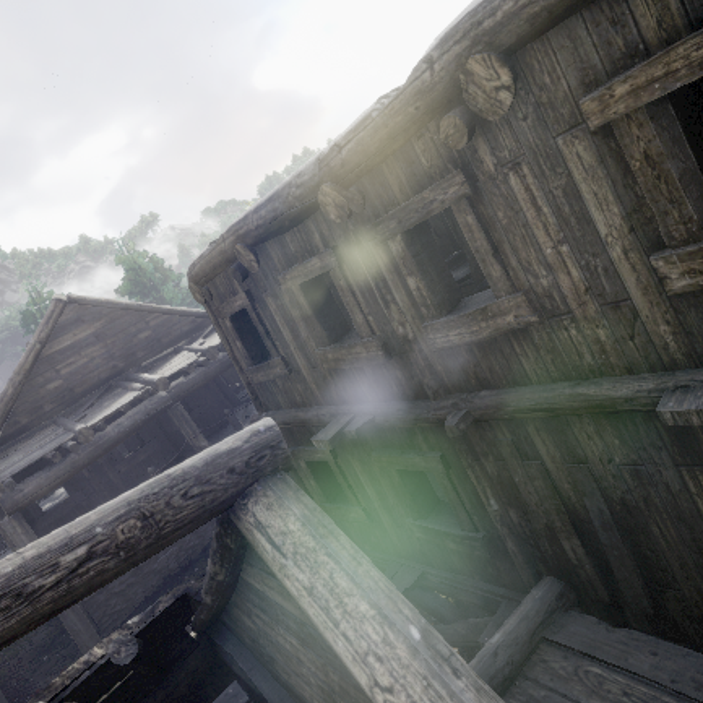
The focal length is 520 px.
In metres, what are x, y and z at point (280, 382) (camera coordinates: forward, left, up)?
(8.44, 1.14, -0.47)

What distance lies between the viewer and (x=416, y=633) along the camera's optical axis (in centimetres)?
289

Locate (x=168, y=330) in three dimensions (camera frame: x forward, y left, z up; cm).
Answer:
(1788, 624, 78)

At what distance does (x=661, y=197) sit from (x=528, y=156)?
93cm

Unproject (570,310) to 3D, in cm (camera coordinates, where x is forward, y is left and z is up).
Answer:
(404, -173, 33)

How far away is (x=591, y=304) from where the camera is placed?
388cm

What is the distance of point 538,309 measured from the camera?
4.25 meters

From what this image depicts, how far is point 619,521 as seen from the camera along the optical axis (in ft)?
15.6

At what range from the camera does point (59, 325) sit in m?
16.0

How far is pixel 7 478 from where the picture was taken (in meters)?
12.9

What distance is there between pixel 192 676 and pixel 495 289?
700 cm

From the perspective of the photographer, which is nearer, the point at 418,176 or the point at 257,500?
the point at 257,500

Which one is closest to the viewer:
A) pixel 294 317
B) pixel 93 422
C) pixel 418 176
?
pixel 418 176

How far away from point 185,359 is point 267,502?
1358 centimetres

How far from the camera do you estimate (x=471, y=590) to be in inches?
281

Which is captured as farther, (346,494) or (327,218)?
(346,494)

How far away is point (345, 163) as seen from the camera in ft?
16.0

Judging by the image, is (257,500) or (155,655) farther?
(155,655)

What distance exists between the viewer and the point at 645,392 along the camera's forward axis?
382 cm

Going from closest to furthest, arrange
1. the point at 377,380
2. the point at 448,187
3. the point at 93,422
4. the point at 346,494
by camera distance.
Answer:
the point at 448,187, the point at 377,380, the point at 346,494, the point at 93,422

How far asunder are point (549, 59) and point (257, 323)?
5.64m

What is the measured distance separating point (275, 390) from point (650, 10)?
7.11m

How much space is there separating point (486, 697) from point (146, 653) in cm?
480
